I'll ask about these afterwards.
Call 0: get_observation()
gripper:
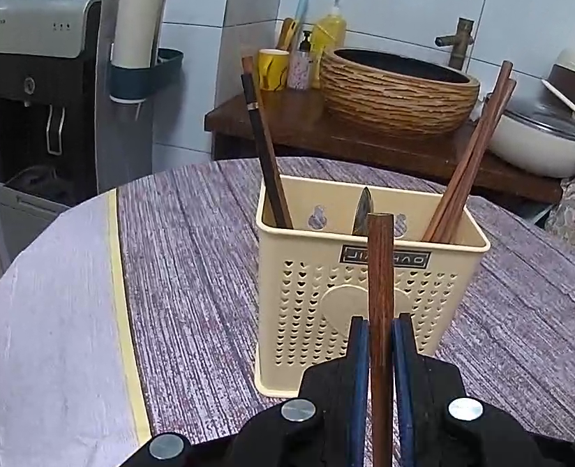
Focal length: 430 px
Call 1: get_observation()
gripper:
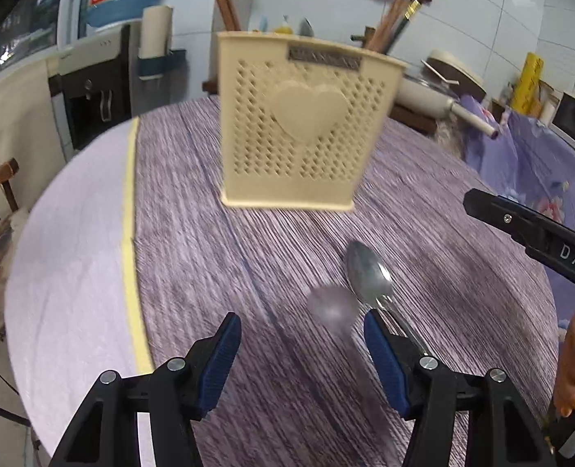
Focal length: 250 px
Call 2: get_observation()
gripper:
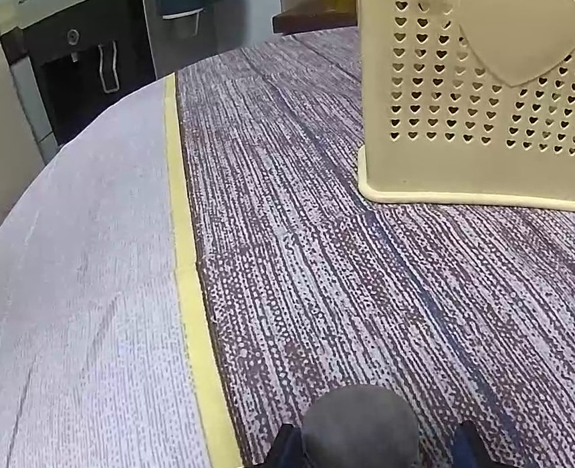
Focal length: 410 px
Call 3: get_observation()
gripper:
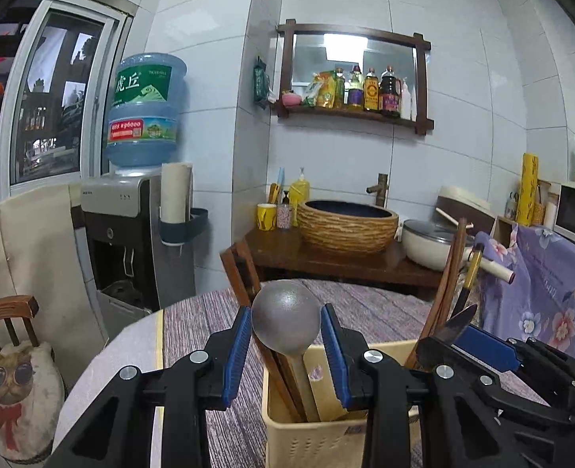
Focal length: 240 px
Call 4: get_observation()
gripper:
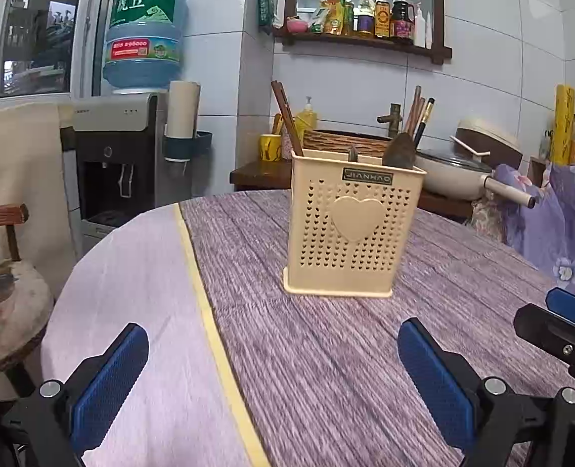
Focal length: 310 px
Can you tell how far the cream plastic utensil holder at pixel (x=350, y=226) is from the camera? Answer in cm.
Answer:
The cream plastic utensil holder at pixel (x=350, y=226) sits about 31.9 cm away.
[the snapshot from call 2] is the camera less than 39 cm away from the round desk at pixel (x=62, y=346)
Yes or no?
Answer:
Yes.
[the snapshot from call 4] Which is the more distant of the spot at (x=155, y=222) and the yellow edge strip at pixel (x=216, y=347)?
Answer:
The farther one is the spot at (x=155, y=222).
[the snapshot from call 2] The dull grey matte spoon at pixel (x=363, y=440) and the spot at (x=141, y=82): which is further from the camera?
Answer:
The spot at (x=141, y=82), it's more distant.
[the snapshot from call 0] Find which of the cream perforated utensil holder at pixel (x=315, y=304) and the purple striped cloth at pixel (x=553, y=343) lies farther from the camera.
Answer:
Probably the purple striped cloth.
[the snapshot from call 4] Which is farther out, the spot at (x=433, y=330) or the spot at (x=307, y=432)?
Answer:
That would be the spot at (x=433, y=330).
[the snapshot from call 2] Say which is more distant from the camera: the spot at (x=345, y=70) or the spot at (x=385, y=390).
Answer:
The spot at (x=345, y=70) is more distant.
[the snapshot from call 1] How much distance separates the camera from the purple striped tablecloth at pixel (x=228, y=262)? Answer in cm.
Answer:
Roughly 18.8 cm from the viewpoint.
